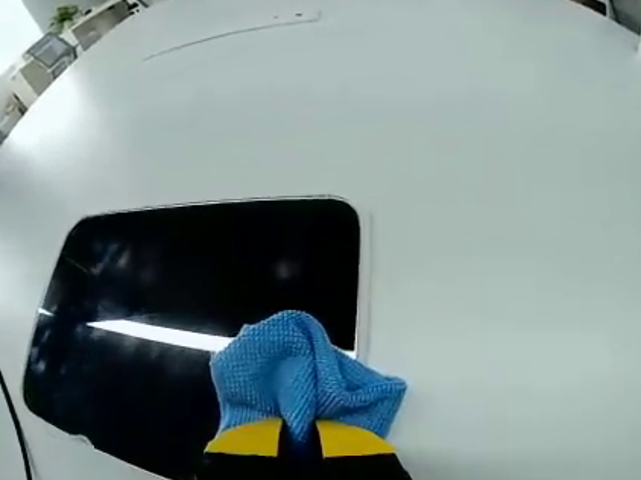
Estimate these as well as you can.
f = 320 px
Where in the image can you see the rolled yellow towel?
I'd need a view that shows the rolled yellow towel, and this one doesn't.
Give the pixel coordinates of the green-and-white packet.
I don't see the green-and-white packet anywhere in the frame.
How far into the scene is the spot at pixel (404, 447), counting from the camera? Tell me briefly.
I'd estimate 0.114 metres.
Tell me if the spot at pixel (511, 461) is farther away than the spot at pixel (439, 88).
nope
